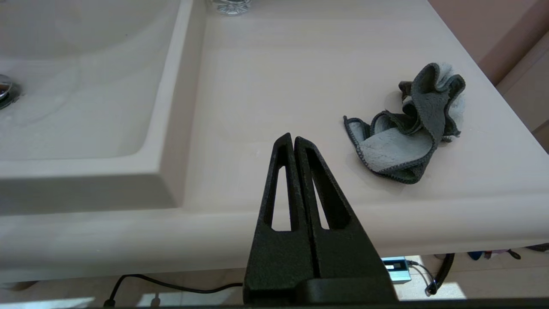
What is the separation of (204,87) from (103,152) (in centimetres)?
13.8

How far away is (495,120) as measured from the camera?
12.65 inches

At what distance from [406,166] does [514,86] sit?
2.402 feet

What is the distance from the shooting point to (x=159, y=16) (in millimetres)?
404

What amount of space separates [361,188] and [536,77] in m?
0.722

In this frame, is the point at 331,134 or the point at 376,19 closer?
the point at 331,134

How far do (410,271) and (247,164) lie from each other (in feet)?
2.948

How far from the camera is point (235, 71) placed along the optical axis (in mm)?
356

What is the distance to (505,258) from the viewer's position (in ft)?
3.214

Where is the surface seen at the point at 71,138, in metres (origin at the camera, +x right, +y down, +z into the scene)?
(-0.249, -0.020, 0.334)

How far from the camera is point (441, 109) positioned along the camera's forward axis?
10.01 inches

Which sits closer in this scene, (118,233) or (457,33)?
(118,233)

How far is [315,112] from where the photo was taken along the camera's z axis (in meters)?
0.321

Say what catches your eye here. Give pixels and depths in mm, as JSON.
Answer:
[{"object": "sink basin", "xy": [76, 85], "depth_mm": 398}, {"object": "towel", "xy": [407, 132], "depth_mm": 261}]

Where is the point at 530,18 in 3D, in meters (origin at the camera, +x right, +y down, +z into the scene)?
(0.580, -0.311, 0.624)

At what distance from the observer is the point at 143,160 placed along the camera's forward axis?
0.664ft

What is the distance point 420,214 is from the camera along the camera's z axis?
250 mm

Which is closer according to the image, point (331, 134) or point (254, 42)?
point (331, 134)
